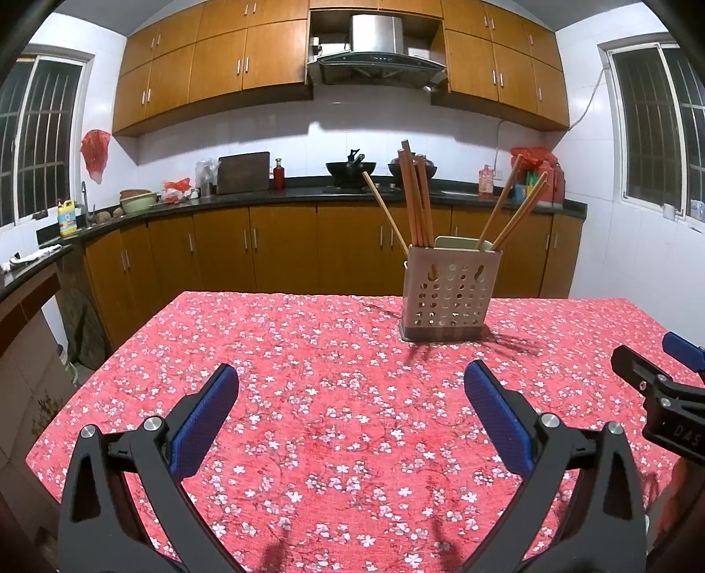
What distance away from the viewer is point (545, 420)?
0.062 metres

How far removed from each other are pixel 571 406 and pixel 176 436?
1.252 ft

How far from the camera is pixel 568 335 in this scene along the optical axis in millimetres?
377

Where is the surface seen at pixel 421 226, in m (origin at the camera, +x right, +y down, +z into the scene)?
(0.084, -0.072, 0.315)

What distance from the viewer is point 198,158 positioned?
5.706 feet

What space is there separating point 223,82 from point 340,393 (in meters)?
1.900

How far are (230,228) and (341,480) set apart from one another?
4.885 feet

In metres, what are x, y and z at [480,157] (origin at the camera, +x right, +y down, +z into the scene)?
(1.029, -1.029, 1.816)

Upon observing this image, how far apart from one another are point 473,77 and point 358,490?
6.777 feet

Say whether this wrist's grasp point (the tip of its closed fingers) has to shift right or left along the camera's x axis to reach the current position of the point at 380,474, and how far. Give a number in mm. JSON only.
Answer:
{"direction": "right", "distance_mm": 25}

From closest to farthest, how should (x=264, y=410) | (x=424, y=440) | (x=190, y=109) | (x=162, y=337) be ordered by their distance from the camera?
(x=424, y=440)
(x=264, y=410)
(x=162, y=337)
(x=190, y=109)

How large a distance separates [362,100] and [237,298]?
5.984ft

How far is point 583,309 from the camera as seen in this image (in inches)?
18.43

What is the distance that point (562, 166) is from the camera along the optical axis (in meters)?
1.584

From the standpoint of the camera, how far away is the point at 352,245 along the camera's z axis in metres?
1.489

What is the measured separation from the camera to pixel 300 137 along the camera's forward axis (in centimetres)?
174.5

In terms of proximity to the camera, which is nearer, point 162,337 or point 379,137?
point 162,337

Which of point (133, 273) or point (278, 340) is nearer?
point (278, 340)

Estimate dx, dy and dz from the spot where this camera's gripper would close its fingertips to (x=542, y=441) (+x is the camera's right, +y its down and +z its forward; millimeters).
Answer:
(58, 12, -74)

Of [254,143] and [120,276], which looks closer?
[120,276]

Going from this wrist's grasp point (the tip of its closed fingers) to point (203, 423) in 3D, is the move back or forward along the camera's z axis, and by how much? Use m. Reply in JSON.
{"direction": "back", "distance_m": 0.055}

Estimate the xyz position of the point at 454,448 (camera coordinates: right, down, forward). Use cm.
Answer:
(9.8, 15.4, 21.2)

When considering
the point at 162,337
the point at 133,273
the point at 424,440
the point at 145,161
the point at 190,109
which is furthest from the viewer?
the point at 145,161

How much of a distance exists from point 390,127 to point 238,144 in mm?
1145

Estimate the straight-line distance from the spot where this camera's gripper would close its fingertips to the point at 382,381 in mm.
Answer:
199

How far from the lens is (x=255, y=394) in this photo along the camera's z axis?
0.917 ft

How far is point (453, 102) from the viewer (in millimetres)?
1535
